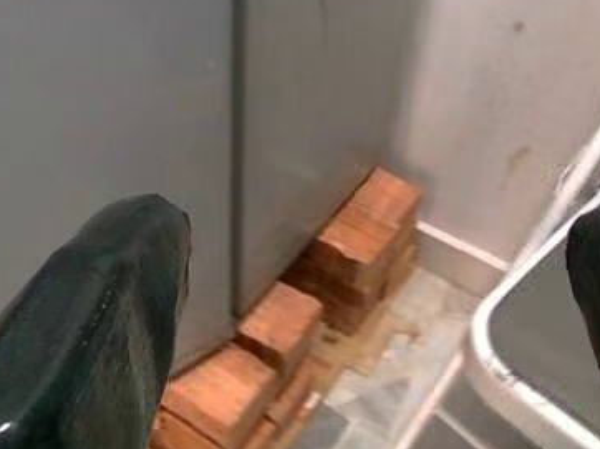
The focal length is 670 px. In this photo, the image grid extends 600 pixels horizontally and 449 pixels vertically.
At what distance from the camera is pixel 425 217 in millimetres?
1161

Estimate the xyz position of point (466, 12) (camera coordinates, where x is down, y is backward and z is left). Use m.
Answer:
(-0.292, -0.899, -0.228)

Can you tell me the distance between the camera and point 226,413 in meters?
0.79

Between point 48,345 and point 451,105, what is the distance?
98.2 centimetres

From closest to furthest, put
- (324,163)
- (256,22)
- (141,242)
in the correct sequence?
(141,242)
(256,22)
(324,163)

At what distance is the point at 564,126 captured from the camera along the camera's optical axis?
0.92m

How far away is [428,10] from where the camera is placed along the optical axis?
92.5 centimetres

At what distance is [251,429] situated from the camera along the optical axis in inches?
34.07

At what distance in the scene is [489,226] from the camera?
3.594 ft

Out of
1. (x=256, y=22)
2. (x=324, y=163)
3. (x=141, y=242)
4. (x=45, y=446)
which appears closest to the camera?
(x=45, y=446)

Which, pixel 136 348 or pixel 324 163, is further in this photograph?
pixel 324 163

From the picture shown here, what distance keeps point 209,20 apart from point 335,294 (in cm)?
59.1

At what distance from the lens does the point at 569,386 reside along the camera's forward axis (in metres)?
0.56

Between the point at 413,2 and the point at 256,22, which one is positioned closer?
the point at 256,22

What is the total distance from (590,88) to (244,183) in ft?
1.64

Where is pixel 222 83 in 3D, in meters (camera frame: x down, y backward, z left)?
(-0.121, -0.571, 0.067)

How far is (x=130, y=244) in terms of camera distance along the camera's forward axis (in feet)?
0.26

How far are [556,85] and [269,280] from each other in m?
0.47

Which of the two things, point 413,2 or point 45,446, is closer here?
point 45,446

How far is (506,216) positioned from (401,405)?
0.34 metres

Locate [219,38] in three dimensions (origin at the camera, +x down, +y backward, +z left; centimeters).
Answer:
(-15.0, -53.5, 6.5)

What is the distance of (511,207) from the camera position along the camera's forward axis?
1051mm

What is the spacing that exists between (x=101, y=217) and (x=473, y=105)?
37.30 inches
